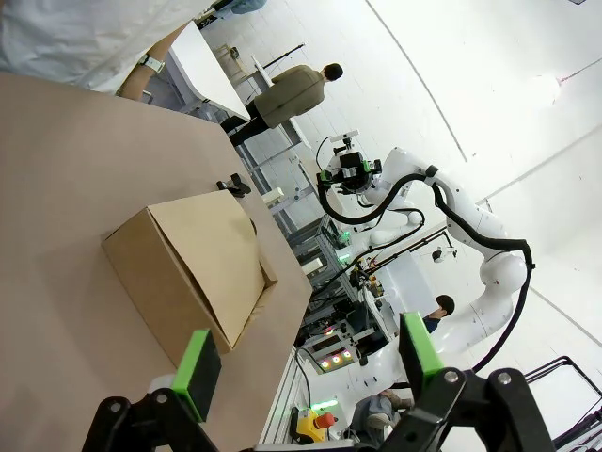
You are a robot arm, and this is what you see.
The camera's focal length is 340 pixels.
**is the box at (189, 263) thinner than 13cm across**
No

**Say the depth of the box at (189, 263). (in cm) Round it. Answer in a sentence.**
Relative to the camera, the box at (189, 263) sits at a depth of 36cm.

